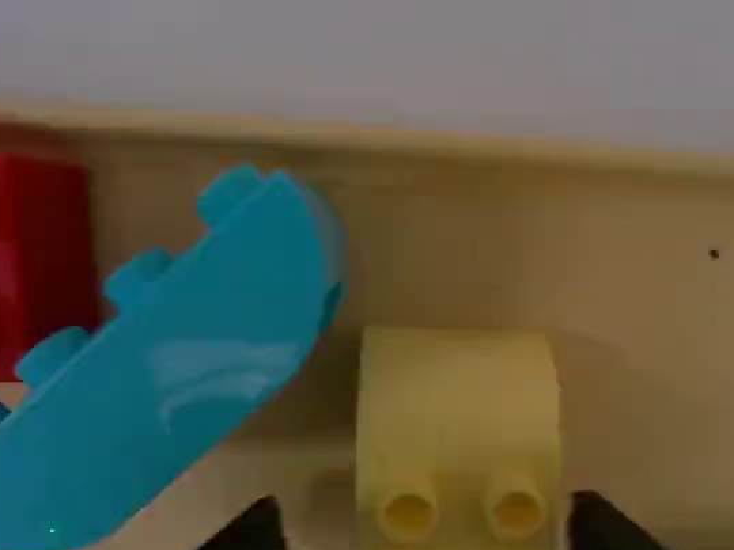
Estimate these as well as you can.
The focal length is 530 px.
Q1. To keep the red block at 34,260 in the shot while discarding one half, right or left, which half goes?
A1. Right.

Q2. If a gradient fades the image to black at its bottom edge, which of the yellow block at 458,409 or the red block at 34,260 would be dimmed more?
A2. The yellow block.

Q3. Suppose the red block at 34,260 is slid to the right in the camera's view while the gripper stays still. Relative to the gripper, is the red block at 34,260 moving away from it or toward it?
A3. Toward it.

